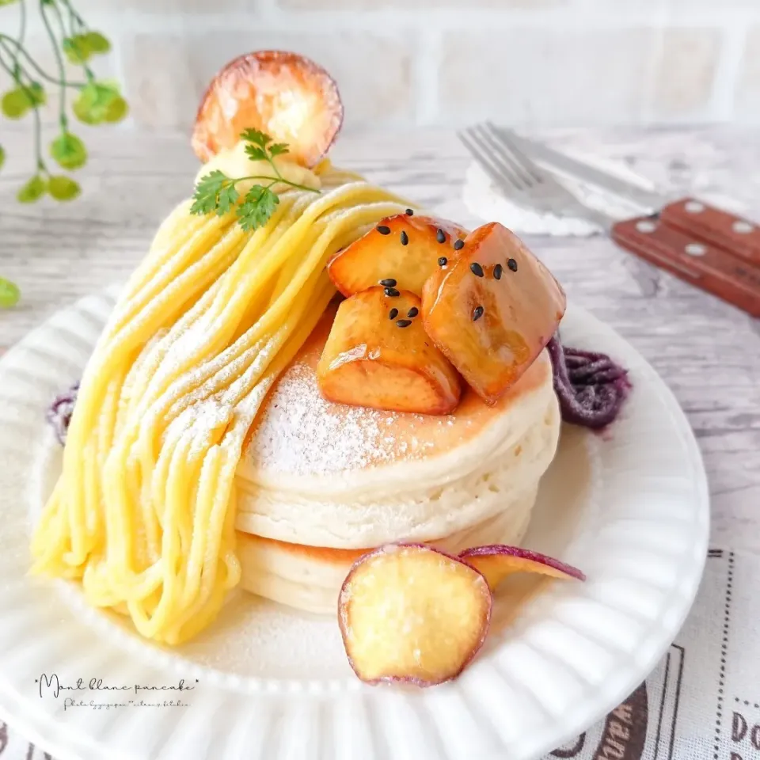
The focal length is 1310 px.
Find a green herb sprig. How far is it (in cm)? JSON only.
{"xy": [256, 197], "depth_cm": 36.8}
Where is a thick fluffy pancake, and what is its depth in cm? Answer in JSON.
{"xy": [389, 461], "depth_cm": 34.2}
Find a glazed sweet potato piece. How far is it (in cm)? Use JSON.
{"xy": [492, 309], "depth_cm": 34.1}
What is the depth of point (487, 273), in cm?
34.3
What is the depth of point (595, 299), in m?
0.519
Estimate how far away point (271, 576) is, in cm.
36.2
